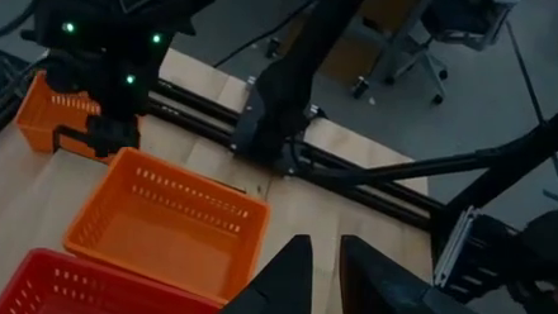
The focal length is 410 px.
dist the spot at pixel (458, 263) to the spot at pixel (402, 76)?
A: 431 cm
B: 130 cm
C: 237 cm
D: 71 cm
C
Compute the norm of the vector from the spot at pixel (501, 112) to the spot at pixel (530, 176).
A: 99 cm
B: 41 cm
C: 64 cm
C
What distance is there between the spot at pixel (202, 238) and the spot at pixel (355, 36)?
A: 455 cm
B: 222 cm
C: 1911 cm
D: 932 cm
B
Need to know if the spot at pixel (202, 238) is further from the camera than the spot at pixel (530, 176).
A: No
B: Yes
A
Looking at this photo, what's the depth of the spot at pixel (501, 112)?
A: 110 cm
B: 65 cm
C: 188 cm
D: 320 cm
D
